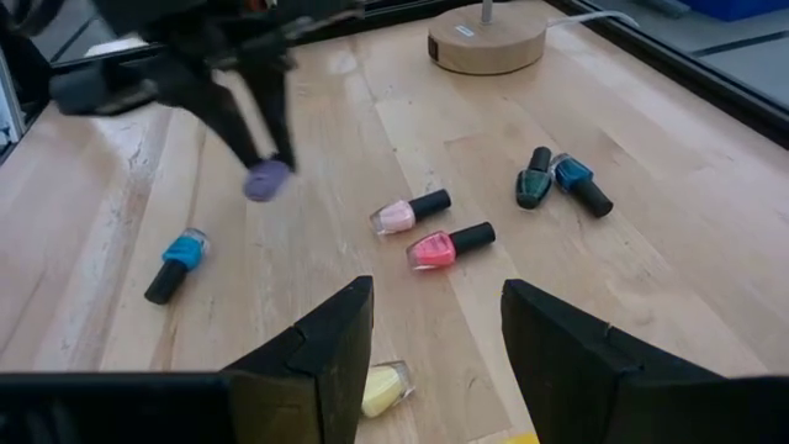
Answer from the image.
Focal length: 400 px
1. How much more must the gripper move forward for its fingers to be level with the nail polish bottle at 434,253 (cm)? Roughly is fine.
15 centimetres or so.
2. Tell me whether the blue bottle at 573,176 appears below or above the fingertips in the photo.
In the photo, the blue bottle at 573,176 is above the fingertips.
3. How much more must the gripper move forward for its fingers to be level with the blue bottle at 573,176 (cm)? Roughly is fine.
20 centimetres or so.
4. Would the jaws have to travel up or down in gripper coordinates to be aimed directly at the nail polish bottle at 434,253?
Shift down.
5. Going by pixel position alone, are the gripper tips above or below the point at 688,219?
The gripper tips appear below the point at 688,219 in the picture.
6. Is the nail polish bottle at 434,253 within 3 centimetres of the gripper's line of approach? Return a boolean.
False
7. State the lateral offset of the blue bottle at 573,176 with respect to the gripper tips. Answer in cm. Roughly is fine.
It's 13 centimetres to the right.
